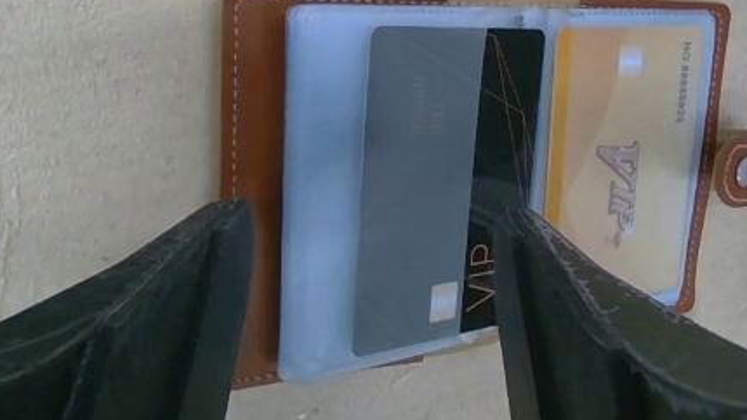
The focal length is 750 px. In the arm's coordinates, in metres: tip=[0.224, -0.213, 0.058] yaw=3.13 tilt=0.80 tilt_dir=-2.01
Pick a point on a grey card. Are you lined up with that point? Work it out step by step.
Grey card: pixel (423, 105)
Where the gripper would land if it went straight down: (321, 182)
Error right in the picture ≈ 0.026 m
Error up in the picture ≈ 0.017 m
Picture right, in the arm's axes = (cos(yaw), sin(yaw)) = (cos(3.13), sin(3.13)) = (-1.000, 0.012)
Picture up, in the arm's axes = (-sin(yaw), cos(yaw)) = (-0.012, -1.000)
Move = error right × picture right + error up × picture up = 0.026 × (-1.000, 0.012) + 0.017 × (-0.012, -1.000) = (-0.026, -0.017) m
Goal = tip + move = (0.224, -0.213) + (-0.026, -0.017) = (0.198, -0.230) m
Distance to move = √((-0.026)² + (-0.017)²) = 0.031 m
Lined up (within 0.02 m)? 0.031 ≥ 0.02, so no
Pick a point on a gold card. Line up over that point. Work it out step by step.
Gold card: pixel (631, 73)
Where the gripper would land if it went straight down: (321, 182)
Error right in the picture ≈ 0.095 m
Error up in the picture ≈ 0.022 m
Picture right, in the arm's axes = (cos(yaw), sin(yaw)) = (cos(3.13), sin(3.13)) = (-1.000, 0.012)
Picture up, in the arm's axes = (-sin(yaw), cos(yaw)) = (-0.012, -1.000)
Move = error right × picture right + error up × picture up = 0.095 × (-1.000, 0.012) + 0.022 × (-0.012, -1.000) = (-0.095, -0.021) m
Goal = tip + move = (0.224, -0.213) + (-0.095, -0.021) = (0.129, -0.234) m
Distance to move = √((-0.095)² + (-0.021)²) = 0.097 m
Lined up before moving (within 0.02 m)? 0.097 ≥ 0.02, so no
